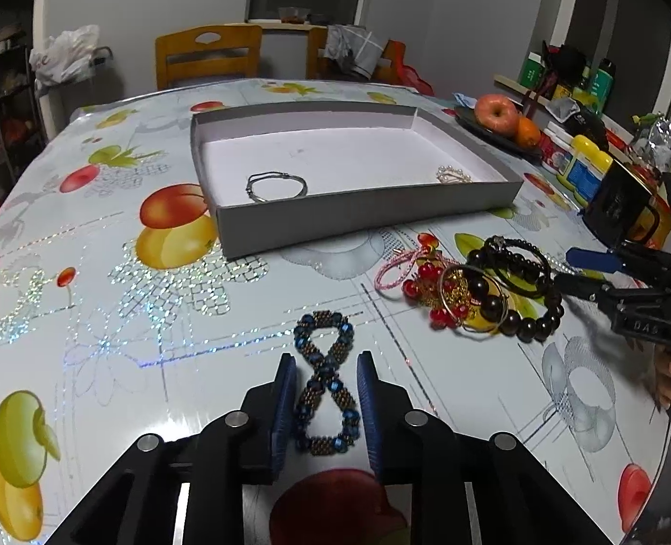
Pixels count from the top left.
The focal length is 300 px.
Prompt: Estimate the distance between the camera and the point at (355, 527). Measure in cm.
Response: 8

Prompt: quick q: the point at (482, 265) under 40 cm from the cam?
Response: yes

Prompt: Find the difference in distance from the camera, the point at (178, 429) versus the point at (252, 527). Measure in cm.
Response: 2

Prompt: What's farther from the viewpoint: the point at (552, 188) or the point at (194, 375)?
Response: point at (552, 188)

Prompt: What's the camera depth reading for the point at (222, 360), in cm?
Response: 13

Prompt: How far is it from the point at (252, 527) over to the point at (552, 188), in cm?
Response: 56

